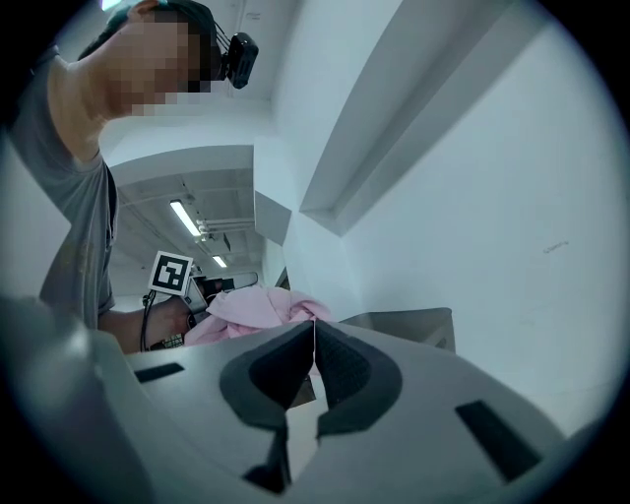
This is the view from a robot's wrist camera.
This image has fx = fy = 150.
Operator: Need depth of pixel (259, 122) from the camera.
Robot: 100.3 centimetres.
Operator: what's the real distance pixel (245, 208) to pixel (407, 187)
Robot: 296.5 centimetres.
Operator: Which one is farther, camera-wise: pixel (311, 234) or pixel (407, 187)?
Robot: Pixel (311, 234).
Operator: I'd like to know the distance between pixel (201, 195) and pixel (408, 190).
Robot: 300.9 centimetres.
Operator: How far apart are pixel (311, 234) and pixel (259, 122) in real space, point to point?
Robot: 118.5 centimetres.
